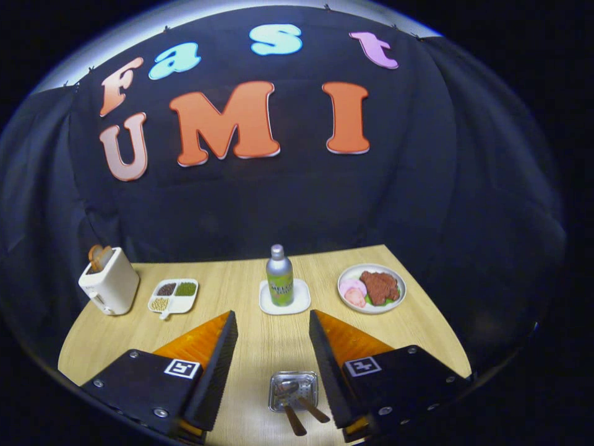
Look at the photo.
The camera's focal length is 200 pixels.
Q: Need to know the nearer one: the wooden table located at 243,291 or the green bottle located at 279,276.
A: the green bottle
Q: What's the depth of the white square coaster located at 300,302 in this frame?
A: ~0.489 m
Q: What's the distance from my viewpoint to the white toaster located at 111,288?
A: ~0.345 m
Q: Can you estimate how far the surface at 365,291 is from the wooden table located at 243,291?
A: ~0.345 m
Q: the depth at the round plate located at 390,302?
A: ~0.455 m
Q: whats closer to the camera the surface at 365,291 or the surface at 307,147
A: the surface at 365,291
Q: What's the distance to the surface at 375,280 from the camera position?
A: ~0.517 m
